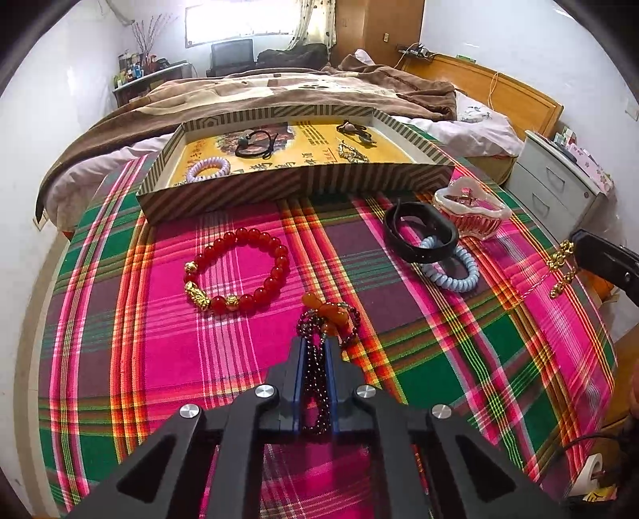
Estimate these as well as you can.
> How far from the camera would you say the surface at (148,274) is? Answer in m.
0.156 meters
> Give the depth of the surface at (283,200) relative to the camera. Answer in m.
0.212 meters
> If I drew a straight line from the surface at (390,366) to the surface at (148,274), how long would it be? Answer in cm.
18.0 centimeters
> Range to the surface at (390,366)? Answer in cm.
12.8 centimeters
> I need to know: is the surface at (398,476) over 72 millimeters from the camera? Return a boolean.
false
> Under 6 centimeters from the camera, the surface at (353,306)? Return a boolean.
false
